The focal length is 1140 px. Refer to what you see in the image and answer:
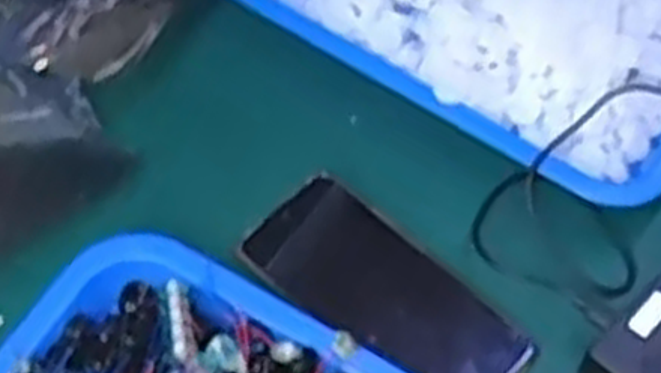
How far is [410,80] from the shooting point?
0.680m

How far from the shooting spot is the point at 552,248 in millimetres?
654

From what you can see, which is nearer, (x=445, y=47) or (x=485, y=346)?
(x=485, y=346)

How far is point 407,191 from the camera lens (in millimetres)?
660

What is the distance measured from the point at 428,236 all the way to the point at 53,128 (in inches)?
9.18

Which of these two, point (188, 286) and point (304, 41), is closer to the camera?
point (188, 286)

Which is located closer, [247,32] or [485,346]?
[485,346]

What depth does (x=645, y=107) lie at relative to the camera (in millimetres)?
675

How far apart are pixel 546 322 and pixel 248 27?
25.0 centimetres

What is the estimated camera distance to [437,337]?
631 mm

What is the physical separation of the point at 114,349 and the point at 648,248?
0.304 metres

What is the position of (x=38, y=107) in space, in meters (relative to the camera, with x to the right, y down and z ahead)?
(-0.177, -0.048, 0.683)

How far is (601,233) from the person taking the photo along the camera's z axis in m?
0.659

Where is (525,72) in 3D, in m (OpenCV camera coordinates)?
(0.116, -0.068, 0.693)

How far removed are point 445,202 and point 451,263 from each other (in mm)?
36

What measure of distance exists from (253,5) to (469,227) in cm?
19.3

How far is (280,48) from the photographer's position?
69.5 cm

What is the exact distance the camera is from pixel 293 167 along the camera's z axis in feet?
2.211

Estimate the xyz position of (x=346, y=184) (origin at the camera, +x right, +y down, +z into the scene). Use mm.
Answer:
(9, -1, 670)

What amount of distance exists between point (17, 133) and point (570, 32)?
0.341 metres

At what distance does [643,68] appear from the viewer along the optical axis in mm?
701
